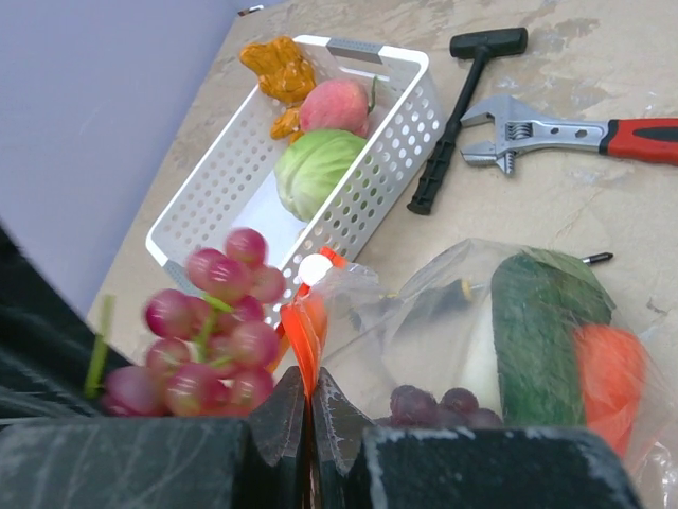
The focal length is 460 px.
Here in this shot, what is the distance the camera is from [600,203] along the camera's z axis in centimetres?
35.3

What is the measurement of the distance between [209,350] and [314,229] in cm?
22.8

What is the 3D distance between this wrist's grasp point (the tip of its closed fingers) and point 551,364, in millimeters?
158

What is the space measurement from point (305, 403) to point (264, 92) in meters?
0.47

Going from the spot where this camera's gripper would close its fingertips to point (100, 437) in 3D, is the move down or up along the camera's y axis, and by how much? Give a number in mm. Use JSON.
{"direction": "up", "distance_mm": 25}

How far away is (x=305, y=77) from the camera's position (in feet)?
1.69

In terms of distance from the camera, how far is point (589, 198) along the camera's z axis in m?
0.36

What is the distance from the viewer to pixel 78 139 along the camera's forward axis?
2.158 feet

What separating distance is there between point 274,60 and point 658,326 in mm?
426

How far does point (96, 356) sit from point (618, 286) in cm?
32.3

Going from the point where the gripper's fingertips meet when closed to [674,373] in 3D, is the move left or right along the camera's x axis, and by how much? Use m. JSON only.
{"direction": "right", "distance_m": 0.213}

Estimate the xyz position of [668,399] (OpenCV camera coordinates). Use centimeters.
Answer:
(19.6, 8.6, 28.1)

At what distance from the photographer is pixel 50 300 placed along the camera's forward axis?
0.14 m

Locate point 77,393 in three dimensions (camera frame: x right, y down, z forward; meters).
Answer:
(-0.081, 0.043, 0.137)

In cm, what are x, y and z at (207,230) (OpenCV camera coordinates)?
(-16.0, -2.9, 54.9)

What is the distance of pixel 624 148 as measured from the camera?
348mm

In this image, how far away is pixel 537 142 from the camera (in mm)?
390

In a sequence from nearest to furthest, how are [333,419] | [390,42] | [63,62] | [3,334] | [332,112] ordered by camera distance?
[333,419] → [3,334] → [332,112] → [390,42] → [63,62]

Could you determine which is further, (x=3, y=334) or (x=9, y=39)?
(x=9, y=39)

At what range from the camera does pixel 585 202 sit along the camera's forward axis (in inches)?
14.18

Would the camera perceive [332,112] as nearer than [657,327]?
No

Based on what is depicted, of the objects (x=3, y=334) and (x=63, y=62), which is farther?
(x=63, y=62)

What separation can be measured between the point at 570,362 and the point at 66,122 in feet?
2.28

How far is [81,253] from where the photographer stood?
0.68 metres

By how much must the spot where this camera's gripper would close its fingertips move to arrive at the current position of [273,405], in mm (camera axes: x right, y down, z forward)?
(-4, -5, -45)

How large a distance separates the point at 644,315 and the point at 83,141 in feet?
2.34

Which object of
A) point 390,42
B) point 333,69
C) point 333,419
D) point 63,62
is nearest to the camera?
point 333,419
